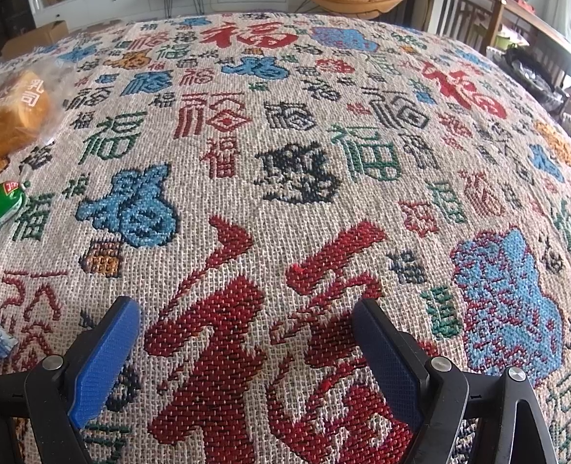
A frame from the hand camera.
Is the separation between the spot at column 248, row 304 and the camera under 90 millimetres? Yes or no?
no
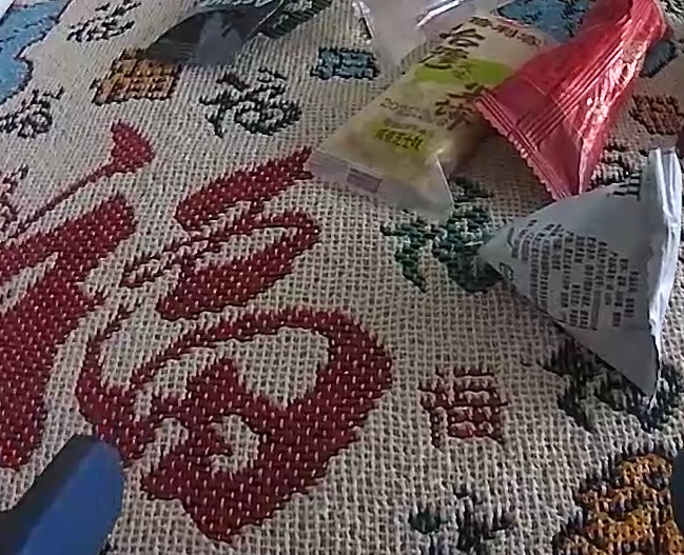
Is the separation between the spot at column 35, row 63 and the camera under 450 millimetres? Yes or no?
yes
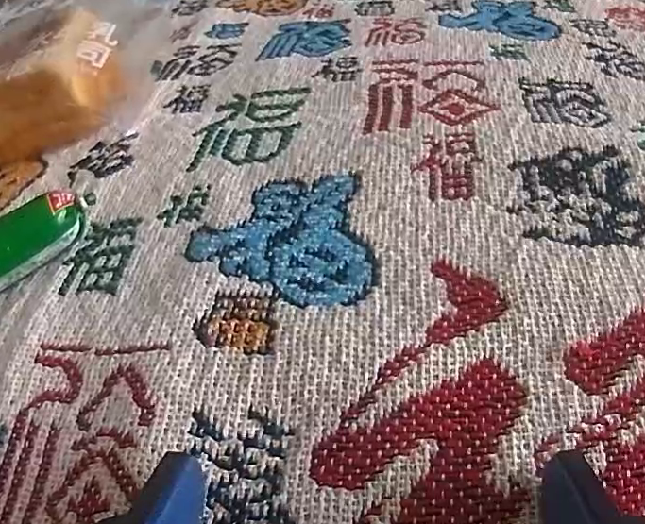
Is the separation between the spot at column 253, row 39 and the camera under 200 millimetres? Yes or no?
no
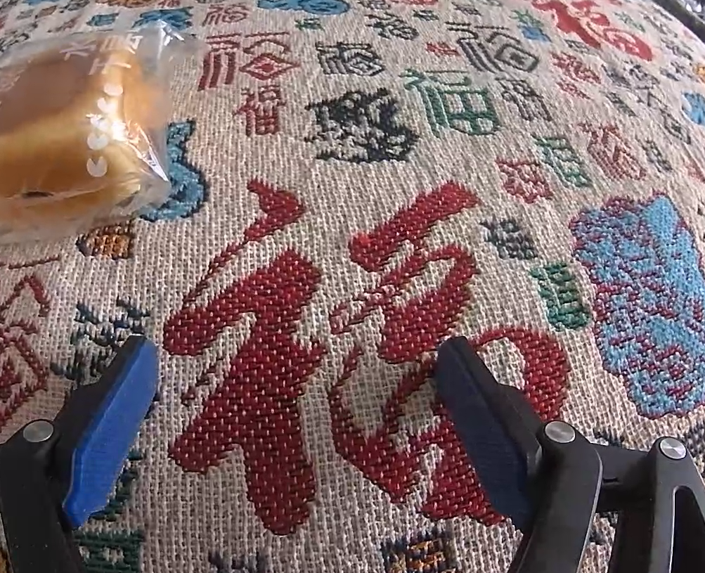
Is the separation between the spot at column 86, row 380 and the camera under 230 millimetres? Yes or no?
yes
